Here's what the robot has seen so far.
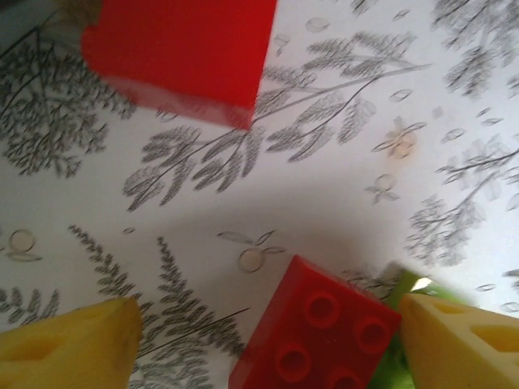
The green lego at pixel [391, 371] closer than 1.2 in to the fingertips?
No
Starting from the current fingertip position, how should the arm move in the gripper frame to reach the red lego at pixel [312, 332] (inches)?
Right: 0.5 in / down: 0.0 in / back: 0.3 in
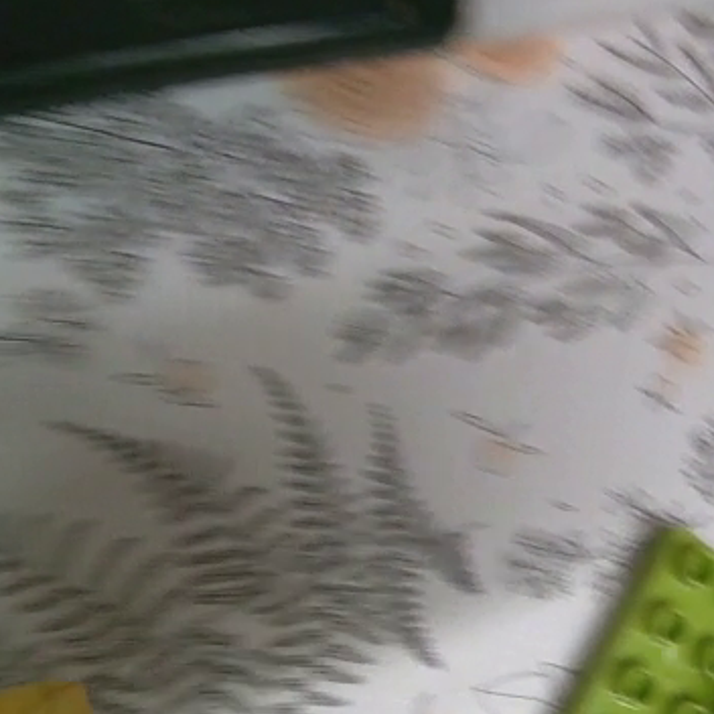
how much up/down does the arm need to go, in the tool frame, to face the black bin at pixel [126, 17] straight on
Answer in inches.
Up: 3.0 in
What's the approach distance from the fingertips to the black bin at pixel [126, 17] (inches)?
3.8 in
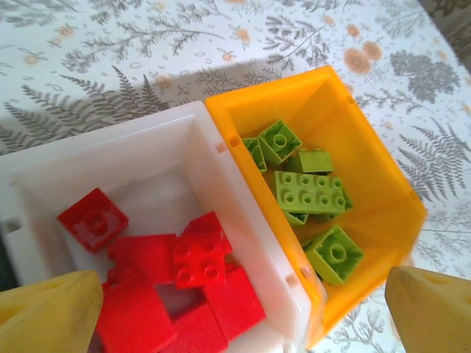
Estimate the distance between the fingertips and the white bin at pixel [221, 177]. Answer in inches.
3.6 in
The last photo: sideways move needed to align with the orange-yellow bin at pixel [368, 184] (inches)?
Right: 4.2 in
